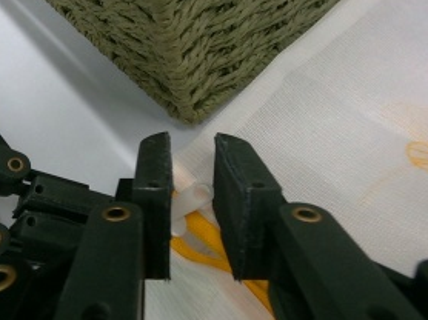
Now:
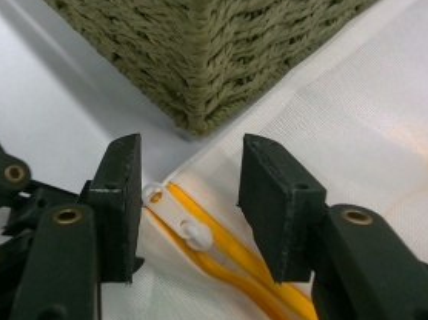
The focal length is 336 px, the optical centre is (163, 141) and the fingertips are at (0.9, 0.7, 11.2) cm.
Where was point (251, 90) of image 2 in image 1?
[239, 77]
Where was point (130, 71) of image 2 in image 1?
[127, 68]
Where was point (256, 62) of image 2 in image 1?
[238, 51]
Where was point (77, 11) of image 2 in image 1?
[79, 15]
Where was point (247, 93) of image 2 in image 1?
[234, 80]
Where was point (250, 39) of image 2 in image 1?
[227, 30]
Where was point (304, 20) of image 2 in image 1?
[285, 6]
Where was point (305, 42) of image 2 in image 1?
[292, 26]
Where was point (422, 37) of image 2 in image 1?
[418, 11]
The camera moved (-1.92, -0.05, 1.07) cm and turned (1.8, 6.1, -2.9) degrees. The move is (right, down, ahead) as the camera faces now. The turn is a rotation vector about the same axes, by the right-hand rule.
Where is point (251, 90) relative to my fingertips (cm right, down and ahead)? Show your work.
In image 1: (239, 77)
Lens distortion: small
Corrected for the turn = (239, 77) rotated by (-1.8, -6.1, 2.9) degrees = (205, 92)
Parallax in x = 205 − 251 = -46 px
Pixels from centre = 205 − 163 = 42 px
Depth = (focal length × move right − pixels from centre × move ahead) ÷ parallax = (336 × (-1.92) − 42 × 1.07) ÷ (-46) = (-645.12 − 44.94) ÷ (-46) = -690.06 ÷ (-46) = 15.0 cm
Right of the camera = (x − centre x) × depth ÷ focal length = (251 − 163) × 15.0 ÷ 336 = 3.9 cm
Down from the camera = (y − centre y) × depth ÷ focal length = (90 − 141) × 15.0 ÷ 336 = -2.3 cm
From the fingertips = (right, down, depth) − fingertips = (3.9, -2.3, 15.0) − (0.9, 0.7, 11.2) = (3.0, -3.0, 3.8) cm
Would the fingertips close on that exact spot? no
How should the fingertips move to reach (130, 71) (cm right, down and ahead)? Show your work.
In image 1: (127, 68)
Lens distortion: small
Corrected for the turn = (127, 68) rotated by (-1.8, -6.1, 2.9) degrees = (94, 75)
Parallax in x = 94 − 130 = -36 px
Pixels from centre = 94 − 163 = -69 px
Depth = (focal length × move right − pixels from centre × move ahead) ÷ parallax = (336 × (-1.92) − (-69) × 1.07) ÷ (-36) = (-645.12 − (-73.83)) ÷ (-36) = -571.29 ÷ (-36) = 15.9 cm
Right of the camera = (x − centre x) × depth ÷ focal length = (130 − 163) × 15.9 ÷ 336 = -1.6 cm
Down from the camera = (y − centre y) × depth ÷ focal length = (71 − 141) × 15.9 ÷ 336 = -3.3 cm
From the fingertips = (right, down, depth) − fingertips = (-1.6, -3.3, 15.9) − (0.9, 0.7, 11.2) = (-2.5, -4.0, 4.7) cm
Would the fingertips close on that exact spot? no
